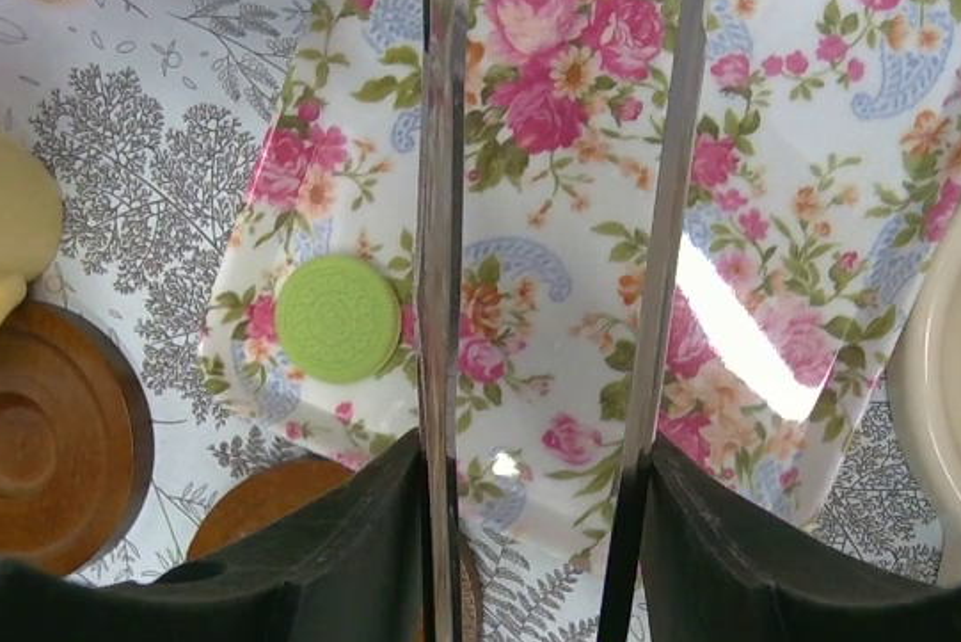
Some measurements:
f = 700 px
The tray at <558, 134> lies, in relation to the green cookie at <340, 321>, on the right side of it in the image.
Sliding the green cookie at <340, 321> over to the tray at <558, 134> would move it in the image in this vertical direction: up.
